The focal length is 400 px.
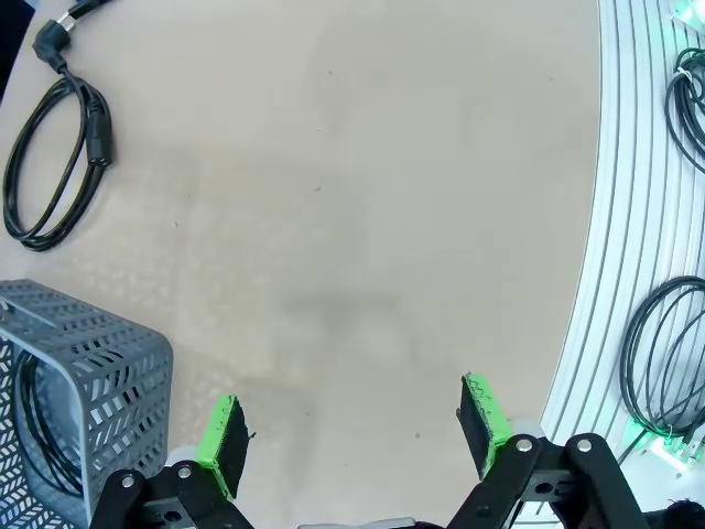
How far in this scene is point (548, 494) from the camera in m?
0.08

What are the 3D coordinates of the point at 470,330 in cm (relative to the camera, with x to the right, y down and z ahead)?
(8.6, 4.4, 28.0)

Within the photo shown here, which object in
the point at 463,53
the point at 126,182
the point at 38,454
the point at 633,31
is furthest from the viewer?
the point at 633,31

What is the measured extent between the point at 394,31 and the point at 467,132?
0.321ft

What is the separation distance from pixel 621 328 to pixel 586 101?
30.3 cm

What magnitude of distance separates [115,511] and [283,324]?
218mm

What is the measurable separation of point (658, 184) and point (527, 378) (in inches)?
13.75

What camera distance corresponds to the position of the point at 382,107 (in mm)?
273

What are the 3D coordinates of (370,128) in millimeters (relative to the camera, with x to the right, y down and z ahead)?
(13, -101, 274)

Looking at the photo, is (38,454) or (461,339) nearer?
(461,339)

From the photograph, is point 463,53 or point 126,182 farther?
point 126,182

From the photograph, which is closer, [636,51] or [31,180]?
[31,180]

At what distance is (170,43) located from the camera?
277 mm

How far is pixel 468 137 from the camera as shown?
0.27 m

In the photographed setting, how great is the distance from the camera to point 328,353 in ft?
0.94

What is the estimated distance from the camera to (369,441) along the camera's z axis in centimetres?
29.0

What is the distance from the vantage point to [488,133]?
10.63 inches

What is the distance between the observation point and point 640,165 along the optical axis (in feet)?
1.32

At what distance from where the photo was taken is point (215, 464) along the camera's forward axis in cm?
9.4

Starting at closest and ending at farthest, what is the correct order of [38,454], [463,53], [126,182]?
[463,53] → [126,182] → [38,454]

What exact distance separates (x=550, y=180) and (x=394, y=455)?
243 mm

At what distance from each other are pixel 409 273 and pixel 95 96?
0.999 ft

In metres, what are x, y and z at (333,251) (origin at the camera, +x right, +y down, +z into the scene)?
(-0.014, -0.013, 0.282)
